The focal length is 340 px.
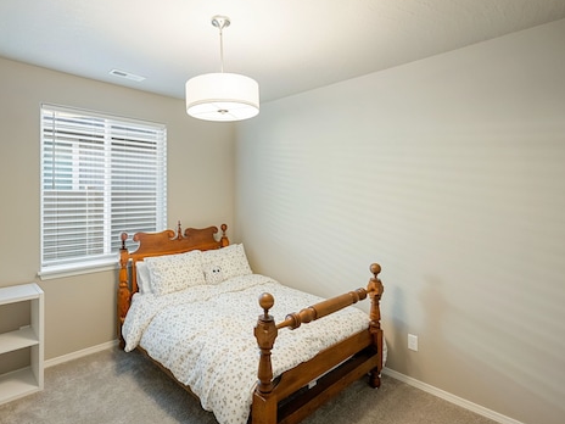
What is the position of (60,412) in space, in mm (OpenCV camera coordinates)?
(-1515, 1358, 2242)

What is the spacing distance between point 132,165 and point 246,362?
7.75 ft

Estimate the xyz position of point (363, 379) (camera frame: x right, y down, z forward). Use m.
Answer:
(0.64, 1.34, 2.81)

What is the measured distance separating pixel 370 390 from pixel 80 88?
3524 mm

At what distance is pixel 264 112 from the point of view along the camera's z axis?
3.82 m

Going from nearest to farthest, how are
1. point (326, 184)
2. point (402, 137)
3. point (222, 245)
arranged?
point (402, 137), point (326, 184), point (222, 245)

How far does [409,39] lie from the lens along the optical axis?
2328 millimetres

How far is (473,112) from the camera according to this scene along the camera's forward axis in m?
2.44

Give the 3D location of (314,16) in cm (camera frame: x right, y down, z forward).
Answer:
(19, -116, 199)

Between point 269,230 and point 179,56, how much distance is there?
2025 millimetres

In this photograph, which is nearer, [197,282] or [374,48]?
[374,48]

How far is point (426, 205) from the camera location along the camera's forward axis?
266cm

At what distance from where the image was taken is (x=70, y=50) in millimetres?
2355

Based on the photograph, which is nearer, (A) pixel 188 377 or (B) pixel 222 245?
(A) pixel 188 377

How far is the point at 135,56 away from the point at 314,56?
4.48ft

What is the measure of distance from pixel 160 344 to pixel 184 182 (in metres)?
1.83

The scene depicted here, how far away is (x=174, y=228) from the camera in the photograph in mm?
3658

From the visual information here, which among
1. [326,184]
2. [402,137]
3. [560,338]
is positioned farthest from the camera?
[326,184]

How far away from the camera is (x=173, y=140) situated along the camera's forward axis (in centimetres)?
361

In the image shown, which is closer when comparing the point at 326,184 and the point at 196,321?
the point at 196,321

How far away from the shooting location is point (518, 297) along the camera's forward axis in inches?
90.9

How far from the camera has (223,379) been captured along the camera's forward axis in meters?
1.94

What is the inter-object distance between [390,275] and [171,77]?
8.36ft
